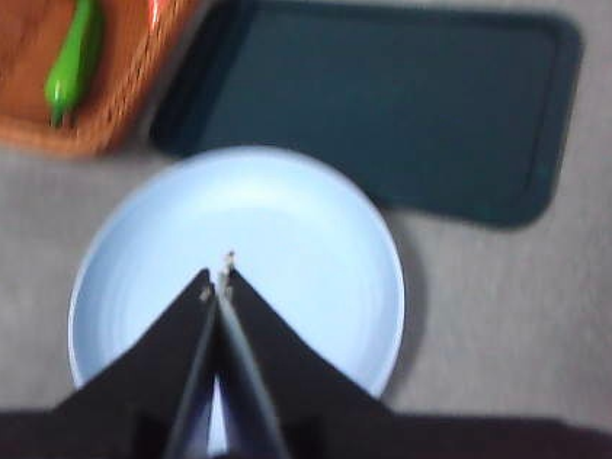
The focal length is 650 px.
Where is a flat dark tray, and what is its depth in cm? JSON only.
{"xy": [383, 103], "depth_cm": 43.9}
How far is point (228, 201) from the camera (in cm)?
43.6
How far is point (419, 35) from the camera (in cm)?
45.8
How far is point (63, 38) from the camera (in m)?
0.564
